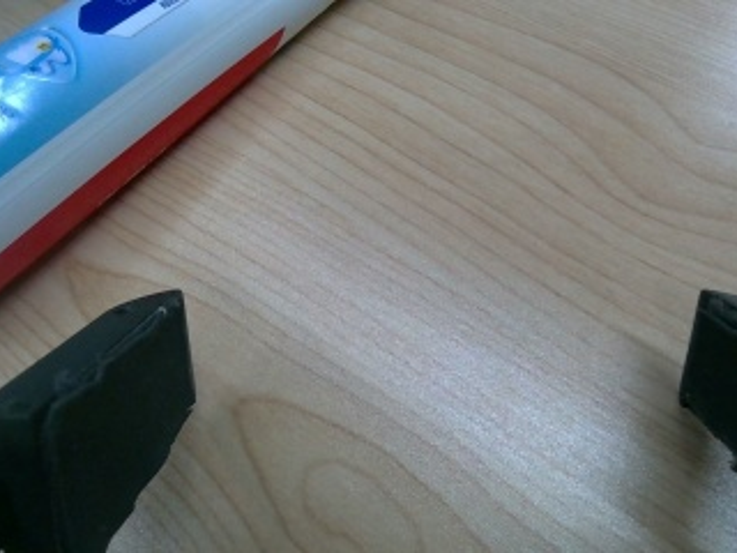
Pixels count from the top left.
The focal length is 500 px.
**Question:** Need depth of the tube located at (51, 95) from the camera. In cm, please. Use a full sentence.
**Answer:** From the viewpoint of this photo, the tube located at (51, 95) is 10.8 cm away.

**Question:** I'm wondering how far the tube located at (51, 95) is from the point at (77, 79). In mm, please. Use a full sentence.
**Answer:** From the point at (77, 79) to the tube located at (51, 95) it is 6 mm.

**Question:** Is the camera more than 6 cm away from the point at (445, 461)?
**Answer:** Yes.

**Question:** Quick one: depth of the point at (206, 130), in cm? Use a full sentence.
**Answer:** The point at (206, 130) has a depth from the camera of 14.2 cm.

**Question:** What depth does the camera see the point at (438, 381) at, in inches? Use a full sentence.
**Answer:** The distance between the lens and the point at (438, 381) is 4.0 in.

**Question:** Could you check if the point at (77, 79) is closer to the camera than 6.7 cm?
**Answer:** No.

